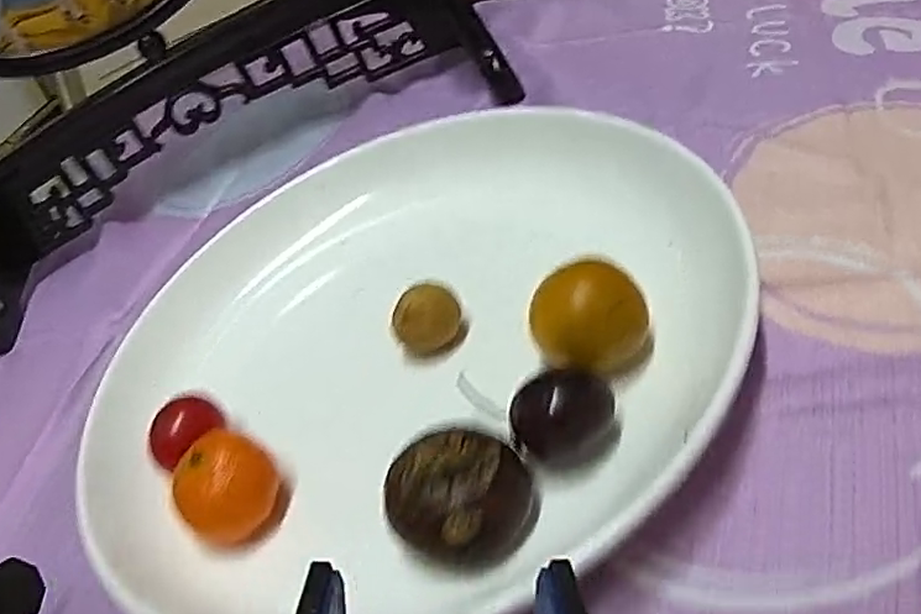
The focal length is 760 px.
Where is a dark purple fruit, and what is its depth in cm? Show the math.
Location: (563, 414)
Opposite edges: (509, 416), (613, 416)
Span in pixels = 613 − 509 = 104 px
Real span ≈ 2.9 cm
Depth = focal length × real span / span in pixels = 760 × 2.9 / 104 = 21.2 cm
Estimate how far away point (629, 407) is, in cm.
22.8
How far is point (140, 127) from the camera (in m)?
0.460
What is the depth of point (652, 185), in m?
0.272
